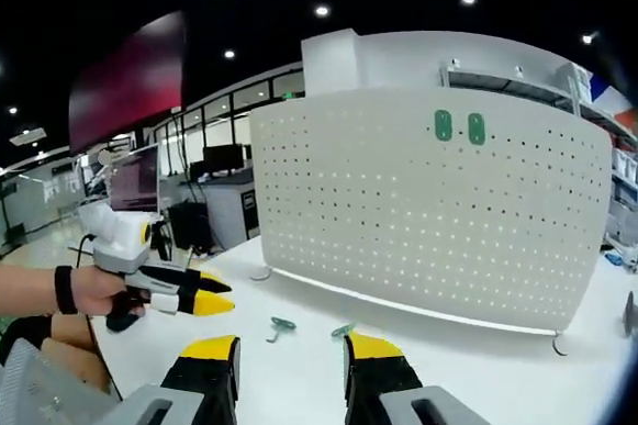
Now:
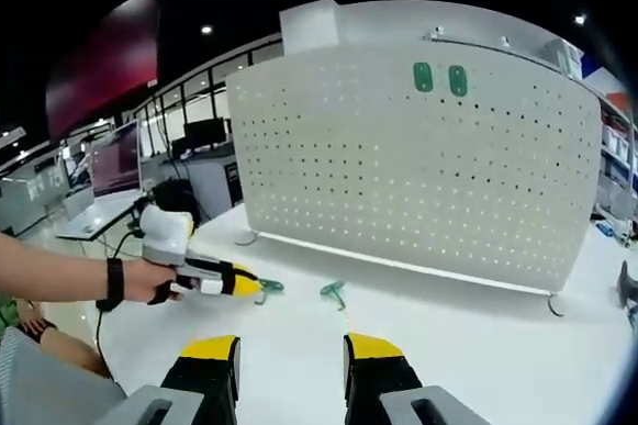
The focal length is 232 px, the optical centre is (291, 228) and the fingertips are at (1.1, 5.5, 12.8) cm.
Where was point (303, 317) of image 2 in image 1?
[313, 356]
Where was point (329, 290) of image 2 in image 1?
[341, 332]
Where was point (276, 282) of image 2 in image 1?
[288, 322]
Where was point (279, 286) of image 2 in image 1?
[291, 325]
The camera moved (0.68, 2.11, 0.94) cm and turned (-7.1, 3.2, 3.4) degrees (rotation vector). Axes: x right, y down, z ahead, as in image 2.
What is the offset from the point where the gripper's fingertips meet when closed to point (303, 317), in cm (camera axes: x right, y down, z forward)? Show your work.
Same point in image 1: (313, 356)
Lens distortion: too large to triangulate
Depth: about 30.9 cm
Right of the camera: about 1.7 cm
Down from the camera: about 12.5 cm
From the fingertips = (right, down, depth) - fingertips = (1.7, 12.5, 30.9) - (1.1, 5.5, 12.8) = (0.6, 7.0, 18.1) cm
Would the fingertips close on that exact spot? no
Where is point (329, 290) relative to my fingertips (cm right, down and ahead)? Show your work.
Same point in image 1: (341, 332)
Lens distortion: small
Without the rotation = (341, 332) rotated by (7.1, -3.2, -3.4) degrees = (331, 296)
Disparity in y = 296 - 290 = 6 px, too small to triangulate
Depth: about 34.1 cm
Right of the camera: about 5.9 cm
Down from the camera: about 9.4 cm
From the fingertips = (right, down, depth) - fingertips = (5.9, 9.4, 34.1) - (1.1, 5.5, 12.8) = (4.8, 3.9, 21.3) cm
Would the fingertips close on that exact spot? no
